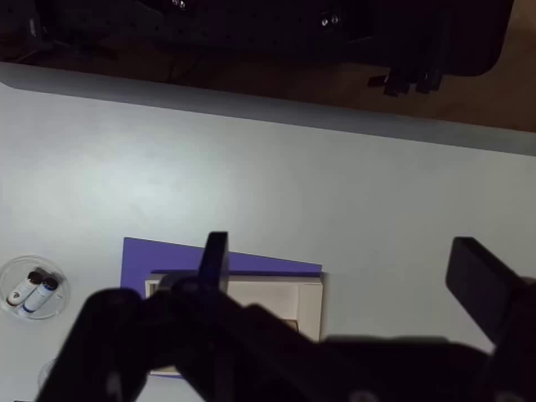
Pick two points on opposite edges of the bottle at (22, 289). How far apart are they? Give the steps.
Actual size ~ 6.9 cm
Opposite edges: (8, 304), (39, 273)
Size in pixels = sqrt((39 - 8)**2 + (304 - 273)**2) = 44 px
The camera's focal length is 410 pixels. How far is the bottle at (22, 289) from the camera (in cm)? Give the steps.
Depth = focal length * actual size / size in pixels = 410 * 6.9 / 44 = 64.3 cm
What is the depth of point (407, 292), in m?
0.702
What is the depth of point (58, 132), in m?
0.614
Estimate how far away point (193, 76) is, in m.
1.480
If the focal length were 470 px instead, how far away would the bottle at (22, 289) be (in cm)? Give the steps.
Depth = focal length * actual size / size in pixels = 470 * 6.9 / 44 = 73.7 cm
